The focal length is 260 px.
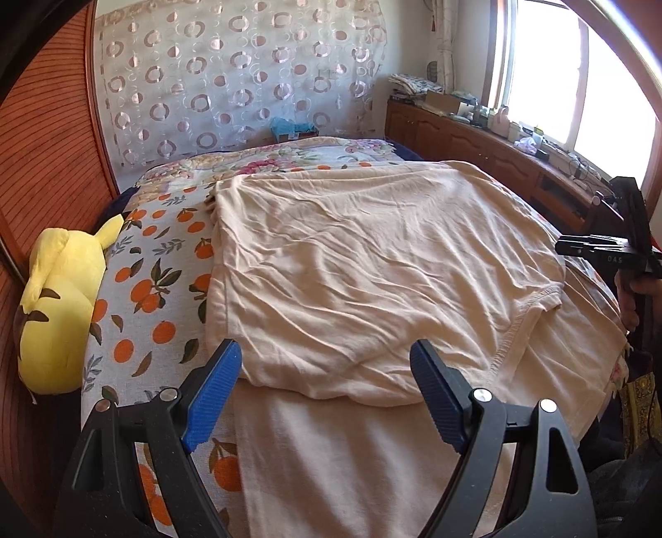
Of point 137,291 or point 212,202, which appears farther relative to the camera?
point 212,202

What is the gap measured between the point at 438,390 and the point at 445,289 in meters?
0.14

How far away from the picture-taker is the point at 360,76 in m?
1.57

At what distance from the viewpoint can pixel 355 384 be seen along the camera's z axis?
0.469 feet

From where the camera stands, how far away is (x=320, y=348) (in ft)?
0.52

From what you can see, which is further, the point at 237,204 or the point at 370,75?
the point at 370,75

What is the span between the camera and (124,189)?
4.913 feet

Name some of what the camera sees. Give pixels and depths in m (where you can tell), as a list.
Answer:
- yellow plush toy (62, 306)
- cream garment (372, 265): 0.218 m
- patterned curtain (232, 75): 1.303 m
- wooden cabinet (476, 141): 1.206 m
- wooden slatted wall (46, 174)

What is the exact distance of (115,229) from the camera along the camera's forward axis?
0.48 metres

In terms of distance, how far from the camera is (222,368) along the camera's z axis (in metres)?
0.10

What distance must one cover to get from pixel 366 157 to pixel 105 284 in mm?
1193

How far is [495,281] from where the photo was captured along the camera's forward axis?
0.703 feet

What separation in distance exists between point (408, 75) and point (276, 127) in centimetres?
122.4

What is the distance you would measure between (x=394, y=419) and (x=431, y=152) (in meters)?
1.91

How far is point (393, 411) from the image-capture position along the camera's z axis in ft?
0.43

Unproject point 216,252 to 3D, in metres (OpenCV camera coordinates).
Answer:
(-0.094, -0.022, 0.209)

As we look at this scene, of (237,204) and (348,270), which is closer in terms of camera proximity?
(348,270)

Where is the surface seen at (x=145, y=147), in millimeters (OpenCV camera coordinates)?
(-1353, -987, 1382)
